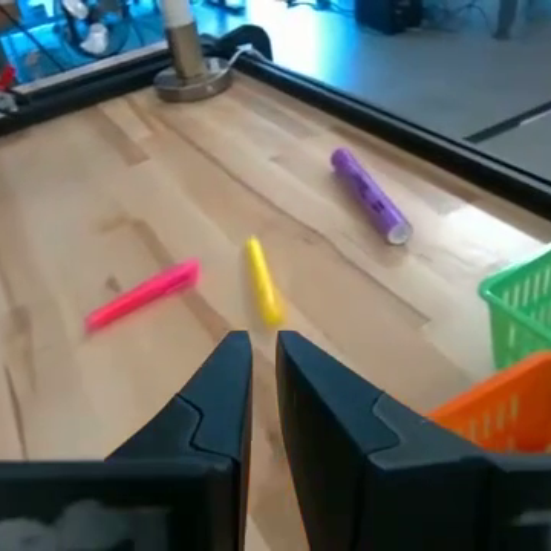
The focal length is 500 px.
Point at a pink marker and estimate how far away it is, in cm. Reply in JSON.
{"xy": [181, 276], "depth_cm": 34.1}
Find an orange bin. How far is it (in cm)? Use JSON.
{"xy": [544, 407], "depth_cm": 19.4}
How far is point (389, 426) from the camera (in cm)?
6.6
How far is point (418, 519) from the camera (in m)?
0.048
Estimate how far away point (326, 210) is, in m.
0.385
